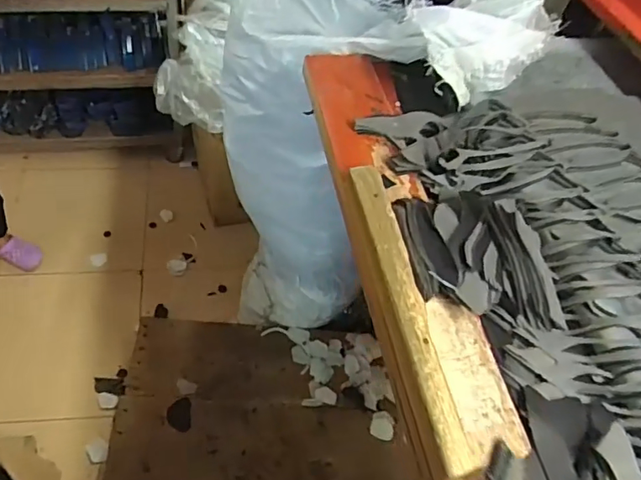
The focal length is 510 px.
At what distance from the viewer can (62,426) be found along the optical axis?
1418 mm

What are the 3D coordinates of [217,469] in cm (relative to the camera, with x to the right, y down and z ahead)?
(-28.1, 60.2, 133.6)

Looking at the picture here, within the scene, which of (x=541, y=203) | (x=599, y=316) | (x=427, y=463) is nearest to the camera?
(x=427, y=463)

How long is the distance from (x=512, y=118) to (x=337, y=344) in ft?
3.134

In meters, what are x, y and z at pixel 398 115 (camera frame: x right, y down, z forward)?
(0.113, -0.194, 0.808)

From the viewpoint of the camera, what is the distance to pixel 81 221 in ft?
5.944

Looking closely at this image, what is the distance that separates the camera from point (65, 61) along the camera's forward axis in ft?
5.525

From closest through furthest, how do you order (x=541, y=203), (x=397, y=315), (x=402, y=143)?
(x=397, y=315) < (x=541, y=203) < (x=402, y=143)

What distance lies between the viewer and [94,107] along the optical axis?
187.2cm

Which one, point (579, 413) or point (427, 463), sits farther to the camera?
point (579, 413)

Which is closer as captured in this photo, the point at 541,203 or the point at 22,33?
the point at 541,203

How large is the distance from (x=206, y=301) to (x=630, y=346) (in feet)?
4.474

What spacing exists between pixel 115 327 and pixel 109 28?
1.043m

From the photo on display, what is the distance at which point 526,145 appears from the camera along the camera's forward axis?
2.507ft

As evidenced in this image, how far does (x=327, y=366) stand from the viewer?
153.5cm

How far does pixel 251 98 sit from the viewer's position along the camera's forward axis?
104.7cm

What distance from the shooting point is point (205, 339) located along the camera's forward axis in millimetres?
1478

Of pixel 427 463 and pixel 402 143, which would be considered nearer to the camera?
pixel 427 463

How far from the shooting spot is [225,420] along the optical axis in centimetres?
140.9

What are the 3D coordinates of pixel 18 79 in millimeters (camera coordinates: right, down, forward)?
(-1081, -576, 1652)

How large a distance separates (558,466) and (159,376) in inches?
43.64

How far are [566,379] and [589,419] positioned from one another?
4.7cm

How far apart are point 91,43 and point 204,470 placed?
1445 mm
